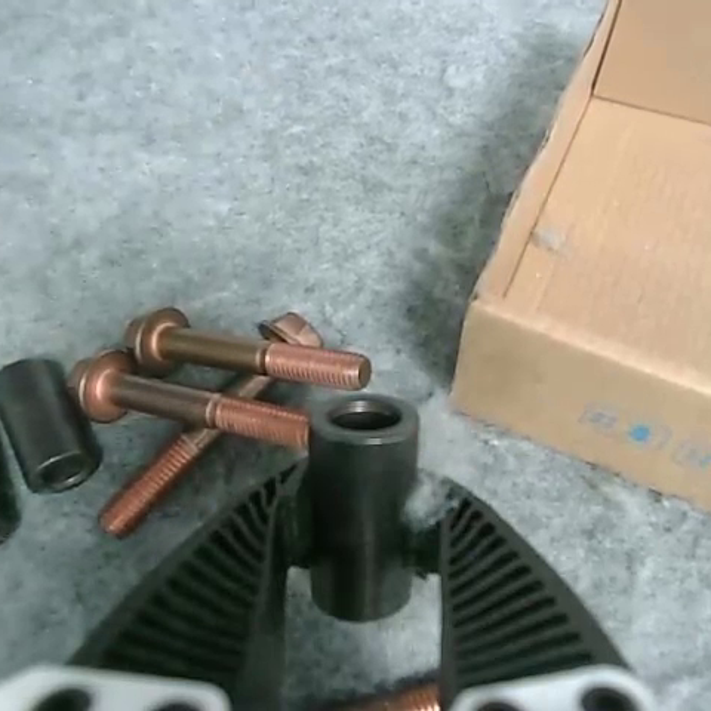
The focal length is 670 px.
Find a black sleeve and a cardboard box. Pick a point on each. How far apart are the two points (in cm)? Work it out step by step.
Black sleeve: at (360, 498), depth ≈ 11.4 cm
Cardboard box: at (708, 252), depth ≈ 21.7 cm
Offset across the image ≈ 12.2 cm
Depth offset = 21.7 − 11.4 = 10.3 cm
Distance = √(offset across the image² + depth offset²) = √(12.2² + 10.3²) = 16.0 cm
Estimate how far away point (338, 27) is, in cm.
28.1
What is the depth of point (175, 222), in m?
0.225
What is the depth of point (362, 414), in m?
0.124
